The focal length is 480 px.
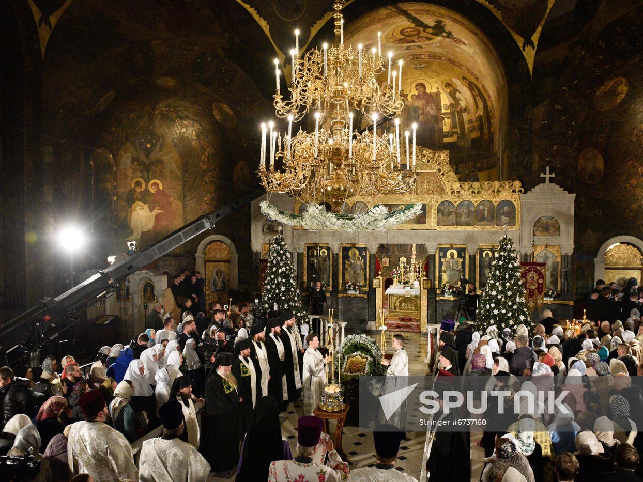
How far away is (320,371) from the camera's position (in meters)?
9.14

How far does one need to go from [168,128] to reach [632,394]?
20100 mm

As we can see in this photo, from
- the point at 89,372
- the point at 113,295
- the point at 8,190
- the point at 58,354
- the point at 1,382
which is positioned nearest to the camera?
the point at 1,382

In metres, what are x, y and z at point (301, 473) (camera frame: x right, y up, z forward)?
(-0.18, -2.12, 4.42)

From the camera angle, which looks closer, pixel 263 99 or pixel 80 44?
pixel 80 44

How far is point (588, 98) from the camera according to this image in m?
17.2

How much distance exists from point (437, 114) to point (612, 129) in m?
7.80

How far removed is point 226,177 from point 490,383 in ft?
53.8

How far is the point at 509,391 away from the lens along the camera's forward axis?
7.65 m

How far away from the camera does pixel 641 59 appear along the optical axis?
16.7 meters

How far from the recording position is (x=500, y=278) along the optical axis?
1357 cm

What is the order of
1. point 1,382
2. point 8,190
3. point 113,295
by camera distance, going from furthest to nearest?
point 113,295
point 8,190
point 1,382

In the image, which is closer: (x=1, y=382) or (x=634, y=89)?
(x=1, y=382)

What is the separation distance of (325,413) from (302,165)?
180 inches

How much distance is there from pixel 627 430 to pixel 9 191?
17.2 m

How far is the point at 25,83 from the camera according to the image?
50.7 ft

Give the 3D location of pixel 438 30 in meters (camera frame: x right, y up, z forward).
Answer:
(4.70, 8.44, 19.28)

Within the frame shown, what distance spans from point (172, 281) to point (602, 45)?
18343mm

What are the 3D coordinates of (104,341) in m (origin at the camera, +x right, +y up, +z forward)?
(-7.62, -3.53, 17.19)

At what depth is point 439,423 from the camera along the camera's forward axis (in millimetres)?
6529

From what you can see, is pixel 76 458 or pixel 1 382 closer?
pixel 76 458

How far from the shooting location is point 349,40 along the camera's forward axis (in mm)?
18838

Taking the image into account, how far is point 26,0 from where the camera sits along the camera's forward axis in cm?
1499
